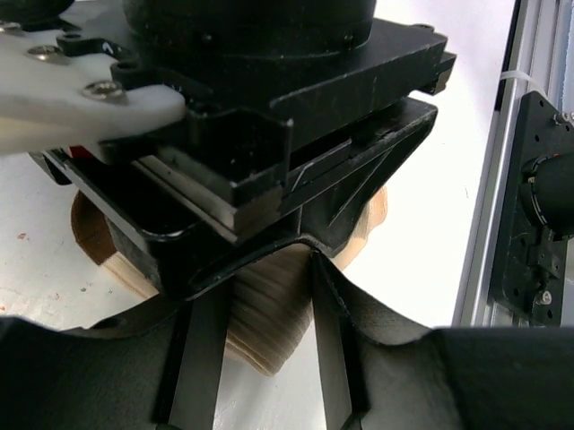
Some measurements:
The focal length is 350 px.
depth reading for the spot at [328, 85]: 6 cm
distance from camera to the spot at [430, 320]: 22 cm
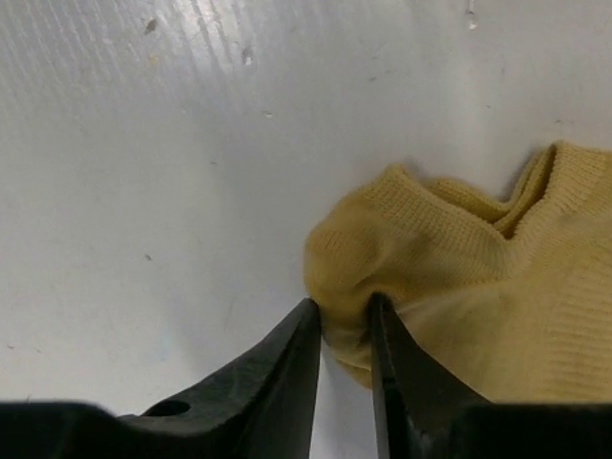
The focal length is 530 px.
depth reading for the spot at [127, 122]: 14 cm
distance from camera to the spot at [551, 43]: 12 cm
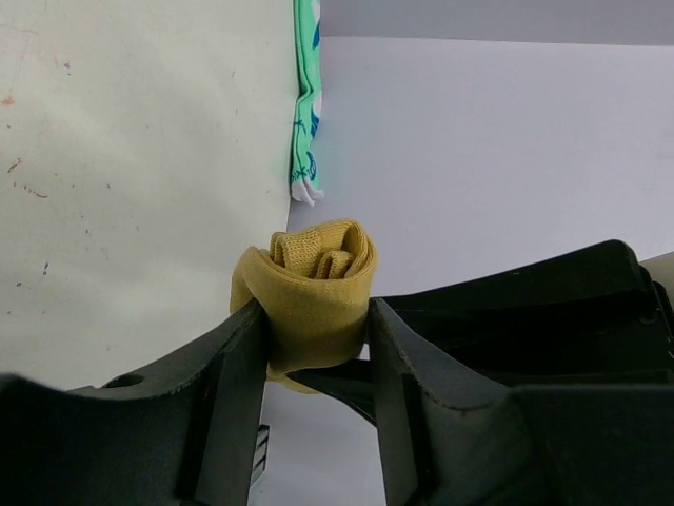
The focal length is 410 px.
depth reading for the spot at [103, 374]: 26 cm
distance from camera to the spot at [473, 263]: 68 cm
